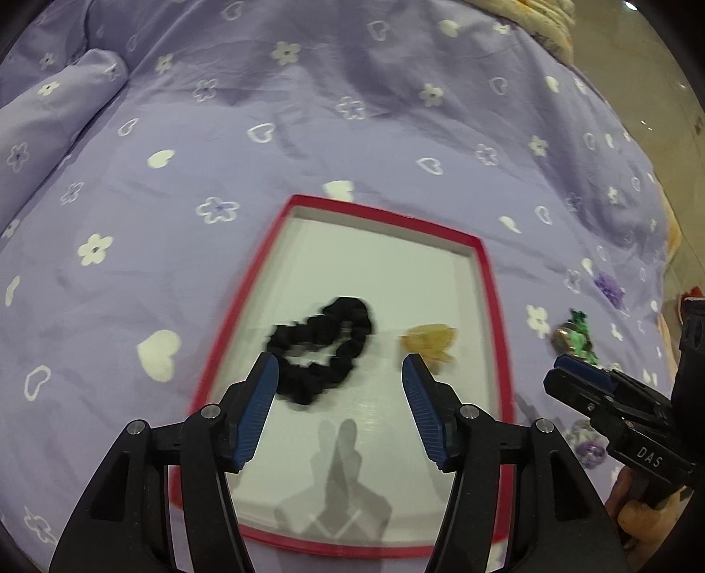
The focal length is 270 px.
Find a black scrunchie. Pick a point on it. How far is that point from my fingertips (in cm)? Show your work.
Where the fingertips would meet: pixel (339, 360), depth ≈ 13.1 cm
Black scrunchie: pixel (353, 322), depth ≈ 19.2 cm
Forward = object depth − fingertip depth = 19.2 − 13.1 = 6.1 cm
Right of the fingertips ≈ 0.9 cm
Down from the fingertips ≈ -1.2 cm
Total distance = √(forward² + right² + down²) = √(6.1² + 0.9² + (-1.2)²) = 6.3 cm
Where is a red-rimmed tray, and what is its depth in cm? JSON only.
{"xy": [489, 282], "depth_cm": 23.5}
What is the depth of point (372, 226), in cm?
27.9
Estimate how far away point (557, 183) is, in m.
0.39
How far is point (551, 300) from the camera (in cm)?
27.2
